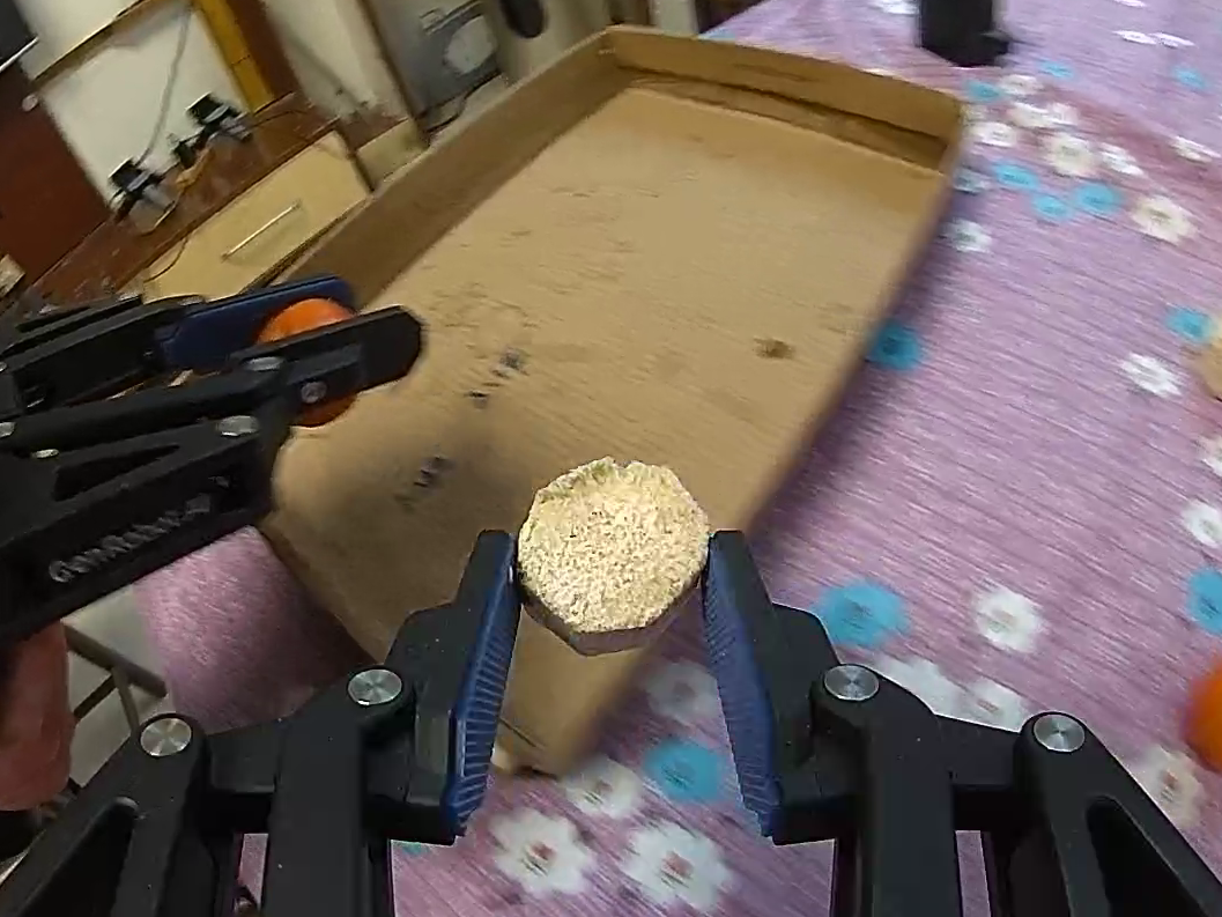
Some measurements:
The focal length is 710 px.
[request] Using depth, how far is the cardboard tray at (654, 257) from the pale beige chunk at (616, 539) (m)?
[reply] roughly 0.19 m
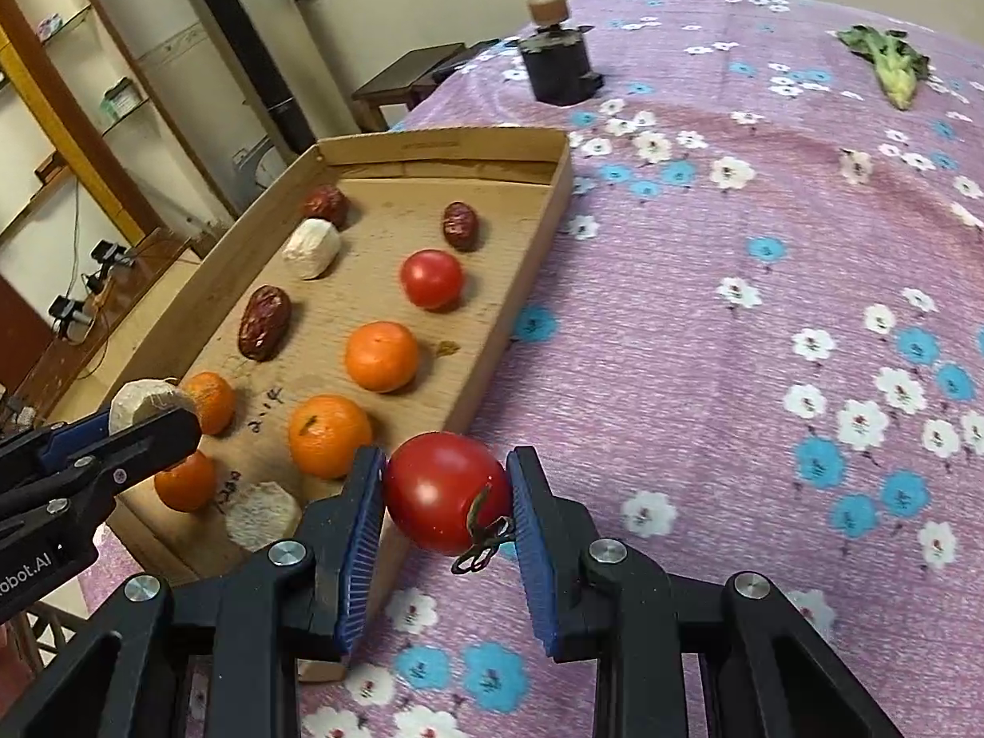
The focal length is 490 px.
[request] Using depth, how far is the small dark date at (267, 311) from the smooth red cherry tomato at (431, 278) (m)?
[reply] roughly 0.10 m
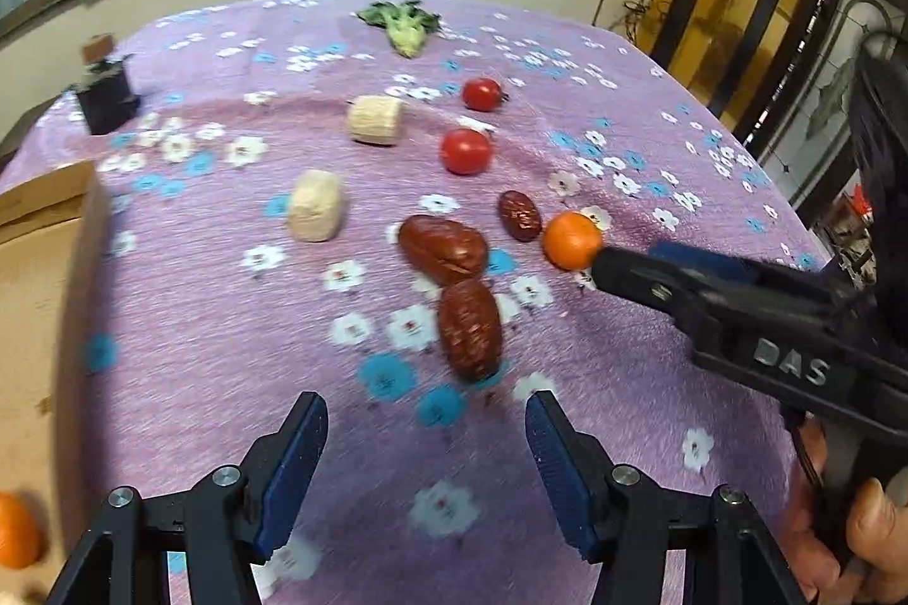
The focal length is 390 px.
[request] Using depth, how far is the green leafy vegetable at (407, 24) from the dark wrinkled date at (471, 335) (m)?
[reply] roughly 0.38 m
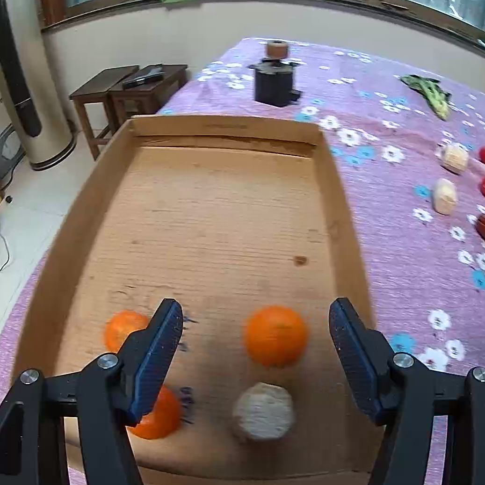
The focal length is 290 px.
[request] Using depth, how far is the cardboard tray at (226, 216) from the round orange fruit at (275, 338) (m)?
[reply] roughly 0.12 m
